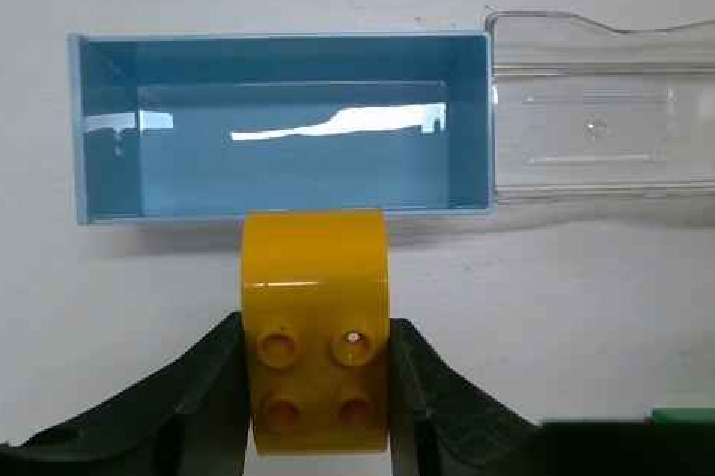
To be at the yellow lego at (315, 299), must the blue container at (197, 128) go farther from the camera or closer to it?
closer

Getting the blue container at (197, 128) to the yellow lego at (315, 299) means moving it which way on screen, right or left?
right

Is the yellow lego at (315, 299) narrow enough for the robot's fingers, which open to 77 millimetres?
Yes.

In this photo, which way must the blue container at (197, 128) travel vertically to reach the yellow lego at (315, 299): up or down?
down

